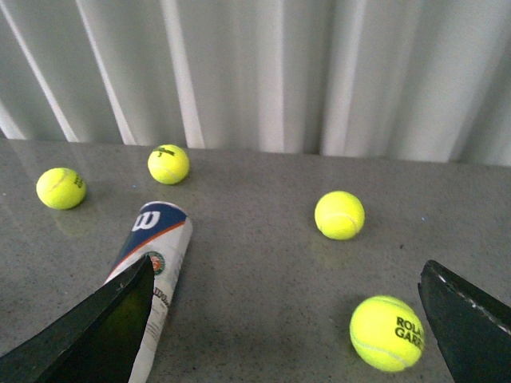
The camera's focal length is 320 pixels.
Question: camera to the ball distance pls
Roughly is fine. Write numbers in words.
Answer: twenty-eight centimetres

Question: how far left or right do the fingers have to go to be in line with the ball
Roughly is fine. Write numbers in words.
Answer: eleven centimetres right

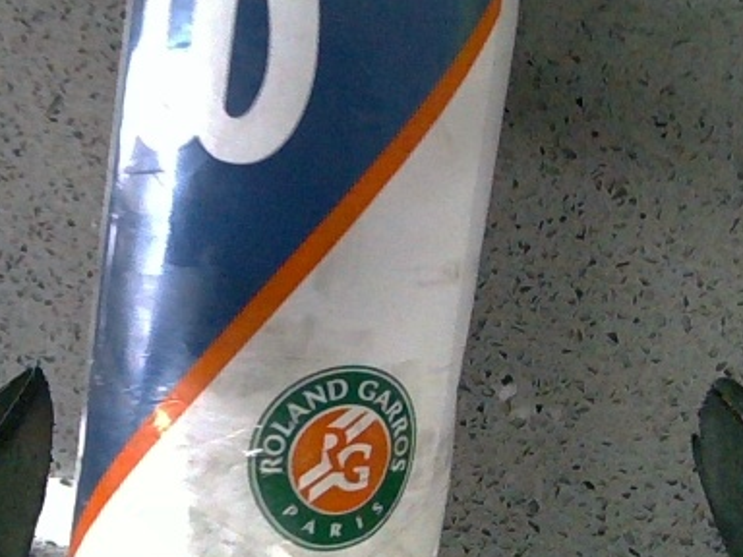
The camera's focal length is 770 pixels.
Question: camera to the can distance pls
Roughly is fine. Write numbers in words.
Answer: eleven centimetres

